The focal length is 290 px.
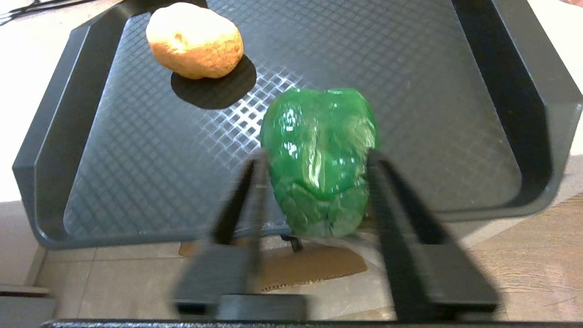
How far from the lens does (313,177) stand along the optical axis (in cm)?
15.7

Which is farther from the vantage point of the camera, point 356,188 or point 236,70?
point 236,70

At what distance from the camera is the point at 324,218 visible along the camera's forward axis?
159 millimetres

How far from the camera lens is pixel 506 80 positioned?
8.66 inches

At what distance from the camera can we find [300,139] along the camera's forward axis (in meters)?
0.166

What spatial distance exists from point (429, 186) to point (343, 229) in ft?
0.278

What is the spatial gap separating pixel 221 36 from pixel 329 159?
0.568 feet

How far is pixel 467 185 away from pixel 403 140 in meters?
0.055

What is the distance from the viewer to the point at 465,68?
248 mm

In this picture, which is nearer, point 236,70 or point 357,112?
point 357,112

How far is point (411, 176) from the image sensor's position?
21.3 cm

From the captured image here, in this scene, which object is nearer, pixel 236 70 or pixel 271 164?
pixel 271 164

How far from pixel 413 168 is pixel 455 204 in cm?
3.7

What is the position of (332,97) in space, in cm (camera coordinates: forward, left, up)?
(18.1, -2.5, 4.1)

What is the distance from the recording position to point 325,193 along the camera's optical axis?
15.5 centimetres

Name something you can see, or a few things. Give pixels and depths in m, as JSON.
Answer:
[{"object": "tan potato", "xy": [195, 39], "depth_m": 0.255}]

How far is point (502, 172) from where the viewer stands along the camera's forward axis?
0.664 feet

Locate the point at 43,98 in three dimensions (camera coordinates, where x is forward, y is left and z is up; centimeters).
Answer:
(30.0, 25.5, 6.7)
